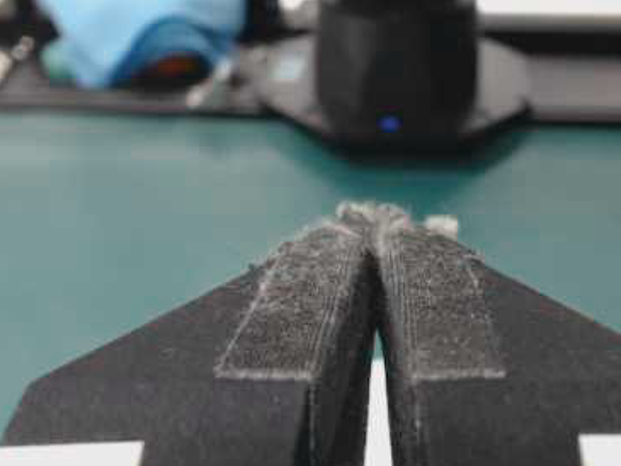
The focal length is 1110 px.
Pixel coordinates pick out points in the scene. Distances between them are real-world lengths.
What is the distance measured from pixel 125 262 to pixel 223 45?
29.8 centimetres

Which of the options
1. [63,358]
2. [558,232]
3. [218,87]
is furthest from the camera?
[218,87]

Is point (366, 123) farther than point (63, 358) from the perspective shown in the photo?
Yes

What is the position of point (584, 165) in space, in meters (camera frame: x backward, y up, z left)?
(-0.783, 0.048, -0.197)

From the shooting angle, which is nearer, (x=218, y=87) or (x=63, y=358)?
(x=63, y=358)

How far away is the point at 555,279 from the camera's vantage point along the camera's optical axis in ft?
2.17

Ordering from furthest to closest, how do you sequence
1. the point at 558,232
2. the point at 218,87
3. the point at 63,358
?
the point at 218,87, the point at 558,232, the point at 63,358

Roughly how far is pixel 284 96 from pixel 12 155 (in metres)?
0.20

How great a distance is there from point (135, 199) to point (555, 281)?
28.0cm

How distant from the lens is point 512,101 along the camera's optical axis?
2.735 ft

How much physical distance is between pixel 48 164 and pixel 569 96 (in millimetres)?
410

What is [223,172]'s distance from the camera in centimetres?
77.4

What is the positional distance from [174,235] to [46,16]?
393 millimetres

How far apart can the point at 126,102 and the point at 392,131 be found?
212mm

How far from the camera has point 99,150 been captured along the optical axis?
0.80 meters

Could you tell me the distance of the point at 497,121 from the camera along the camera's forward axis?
2.656 feet

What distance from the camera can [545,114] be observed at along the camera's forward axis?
84.1cm

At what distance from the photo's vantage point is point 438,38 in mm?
778

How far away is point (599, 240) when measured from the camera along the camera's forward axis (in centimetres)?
69.8

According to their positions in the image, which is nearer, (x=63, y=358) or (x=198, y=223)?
(x=63, y=358)

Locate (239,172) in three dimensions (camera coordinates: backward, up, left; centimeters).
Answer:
(-77.4, 4.2, 4.9)

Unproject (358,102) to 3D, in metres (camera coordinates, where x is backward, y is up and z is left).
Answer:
(-0.802, 0.095, -0.035)

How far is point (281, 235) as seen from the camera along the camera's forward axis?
70.4 cm
